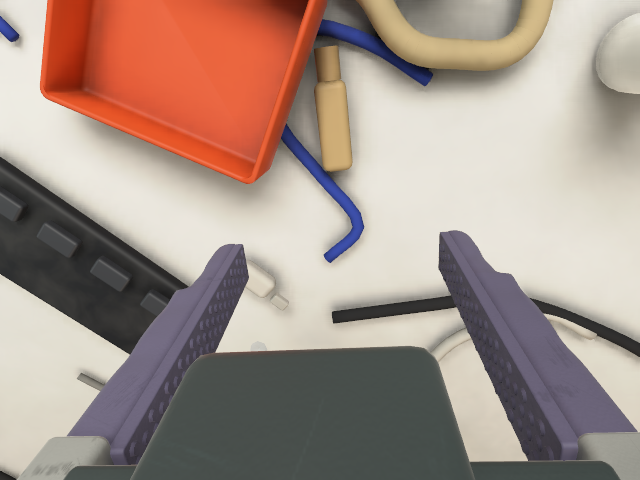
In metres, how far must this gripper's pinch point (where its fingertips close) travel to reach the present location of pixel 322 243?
0.316

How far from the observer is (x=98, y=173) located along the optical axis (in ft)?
1.524

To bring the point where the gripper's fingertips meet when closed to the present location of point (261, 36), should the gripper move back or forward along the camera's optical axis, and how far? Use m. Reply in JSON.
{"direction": "forward", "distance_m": 0.210}

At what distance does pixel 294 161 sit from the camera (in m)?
0.446

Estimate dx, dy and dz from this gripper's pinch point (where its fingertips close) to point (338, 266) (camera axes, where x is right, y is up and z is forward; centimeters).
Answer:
(1.4, -2.6, 32.7)

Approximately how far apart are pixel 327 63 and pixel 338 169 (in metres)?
0.103

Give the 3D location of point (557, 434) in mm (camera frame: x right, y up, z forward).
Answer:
(43, -35, 72)

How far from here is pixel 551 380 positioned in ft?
0.271

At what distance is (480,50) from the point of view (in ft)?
1.183

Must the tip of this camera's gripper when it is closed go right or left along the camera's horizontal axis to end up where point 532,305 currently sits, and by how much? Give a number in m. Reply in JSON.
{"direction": "right", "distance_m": 0.049}

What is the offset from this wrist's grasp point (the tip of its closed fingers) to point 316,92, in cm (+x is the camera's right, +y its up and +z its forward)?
(-1.2, 15.1, 22.1)

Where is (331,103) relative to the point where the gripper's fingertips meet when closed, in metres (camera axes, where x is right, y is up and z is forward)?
(0.003, 0.141, 0.222)

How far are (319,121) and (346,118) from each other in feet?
0.089

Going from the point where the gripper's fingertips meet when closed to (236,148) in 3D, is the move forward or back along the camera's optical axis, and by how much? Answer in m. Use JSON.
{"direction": "forward", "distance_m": 0.254}

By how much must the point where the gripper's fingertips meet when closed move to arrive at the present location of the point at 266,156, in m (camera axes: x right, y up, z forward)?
(-0.060, 0.086, 0.211)

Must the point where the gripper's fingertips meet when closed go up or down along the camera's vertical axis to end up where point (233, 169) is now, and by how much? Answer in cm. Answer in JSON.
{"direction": "up", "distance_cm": 7.5}

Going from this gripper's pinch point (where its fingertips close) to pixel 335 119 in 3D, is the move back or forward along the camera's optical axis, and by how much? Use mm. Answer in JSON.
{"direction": "forward", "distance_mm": 228}

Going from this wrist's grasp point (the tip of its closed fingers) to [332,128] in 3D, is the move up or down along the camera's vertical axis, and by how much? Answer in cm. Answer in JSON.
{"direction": "up", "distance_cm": 11.9}

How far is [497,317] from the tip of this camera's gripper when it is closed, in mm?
75
